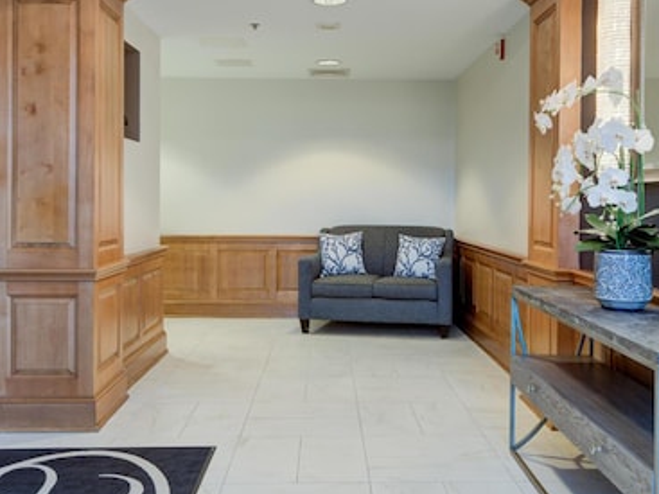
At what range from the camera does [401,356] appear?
474cm

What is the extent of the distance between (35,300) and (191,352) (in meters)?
1.78

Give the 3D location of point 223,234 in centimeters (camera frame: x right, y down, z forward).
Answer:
(-109, -14, 639)

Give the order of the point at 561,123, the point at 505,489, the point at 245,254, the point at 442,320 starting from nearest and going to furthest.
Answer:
the point at 505,489, the point at 561,123, the point at 442,320, the point at 245,254

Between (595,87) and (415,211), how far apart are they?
14.1ft

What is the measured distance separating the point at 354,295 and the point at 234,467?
2748 mm

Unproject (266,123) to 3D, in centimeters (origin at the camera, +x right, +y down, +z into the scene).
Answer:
(-66, -130, 639)

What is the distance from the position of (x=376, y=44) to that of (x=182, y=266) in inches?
119

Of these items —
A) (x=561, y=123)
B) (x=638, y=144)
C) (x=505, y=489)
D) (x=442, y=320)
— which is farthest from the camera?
(x=442, y=320)

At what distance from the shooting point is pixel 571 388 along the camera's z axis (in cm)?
232

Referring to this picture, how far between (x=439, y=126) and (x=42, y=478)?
16.0 ft

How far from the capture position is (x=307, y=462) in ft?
9.32

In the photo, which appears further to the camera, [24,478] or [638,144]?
[24,478]

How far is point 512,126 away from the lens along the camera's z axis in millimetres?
4223

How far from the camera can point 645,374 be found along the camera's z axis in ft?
8.07

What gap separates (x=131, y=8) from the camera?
396 centimetres

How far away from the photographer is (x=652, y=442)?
1.82 m

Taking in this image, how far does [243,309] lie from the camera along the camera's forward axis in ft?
20.6

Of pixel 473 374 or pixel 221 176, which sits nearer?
pixel 473 374

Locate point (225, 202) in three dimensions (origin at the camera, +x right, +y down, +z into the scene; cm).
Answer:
(-108, -48, 643)

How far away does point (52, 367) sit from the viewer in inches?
129

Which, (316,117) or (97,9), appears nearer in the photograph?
(97,9)

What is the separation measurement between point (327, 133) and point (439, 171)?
4.03 feet
